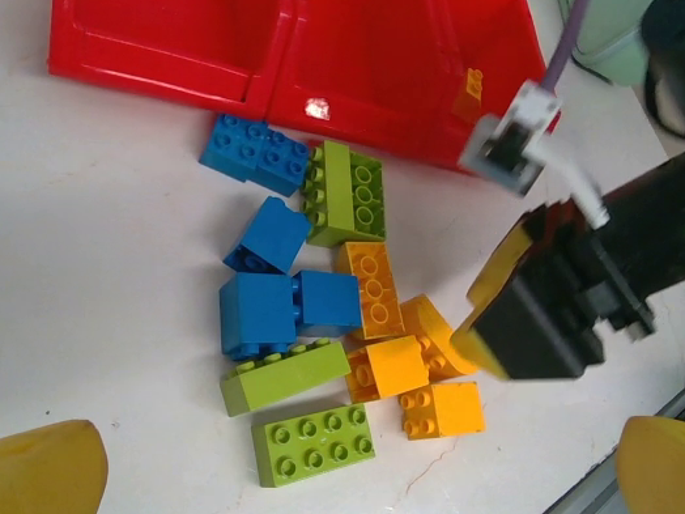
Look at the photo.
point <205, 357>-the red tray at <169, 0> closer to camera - point <205, 357>
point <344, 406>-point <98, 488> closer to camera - point <98, 488>
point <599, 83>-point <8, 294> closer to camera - point <8, 294>
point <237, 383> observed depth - 26.1 cm
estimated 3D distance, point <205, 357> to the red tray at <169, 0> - 24.4 cm
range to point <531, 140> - 24.4 cm
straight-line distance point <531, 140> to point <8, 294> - 26.1 cm
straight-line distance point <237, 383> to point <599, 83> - 62.7 cm
